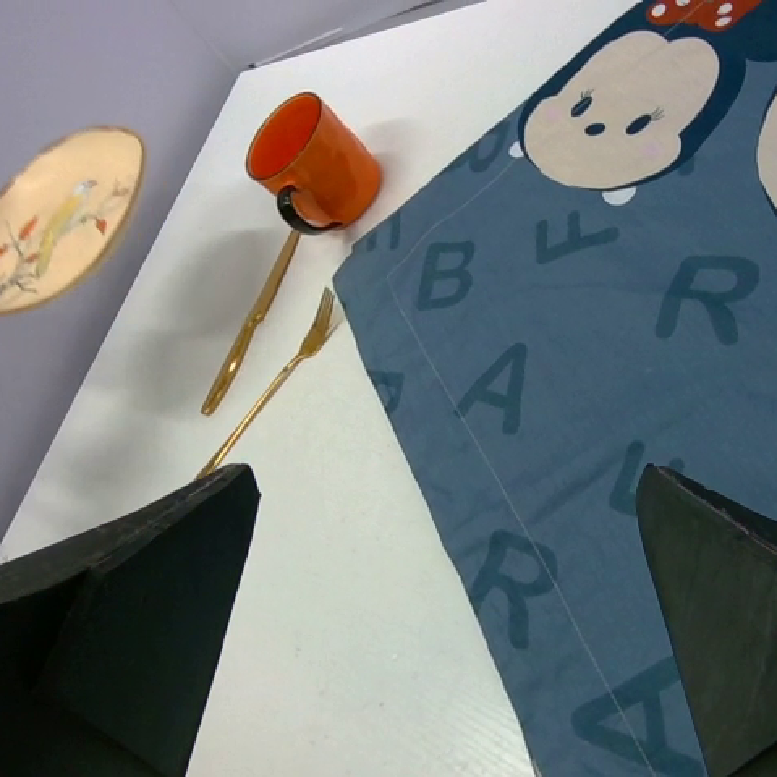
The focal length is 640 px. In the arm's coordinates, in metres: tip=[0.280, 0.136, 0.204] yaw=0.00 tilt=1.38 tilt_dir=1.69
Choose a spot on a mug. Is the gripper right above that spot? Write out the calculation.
Mug: at (308, 159)
Going straight down, the gripper lands at: (680, 601)
Offset right in the picture: about -0.212 m
Offset up in the picture: about 0.351 m
Picture right, in the arm's axes = (cos(yaw), sin(yaw)) = (cos(0.00), sin(0.00)) = (1.000, 0.000)
Picture up, in the arm's axes = (-sin(yaw), cos(yaw)) = (0.000, 1.000)
Move = offset right * picture right + offset up * picture up = -0.212 * (1.000, 0.000) + 0.351 * (0.000, 1.000) = (-0.212, 0.351) m
Goal = tip + move = (0.280, 0.136) + (-0.212, 0.351) = (0.068, 0.487) m
Length of the move = sqrt((-0.212)^2 + 0.351^2) = 0.410 m
Lined up (within 0.02 m)? 0.410 >= 0.02, so no
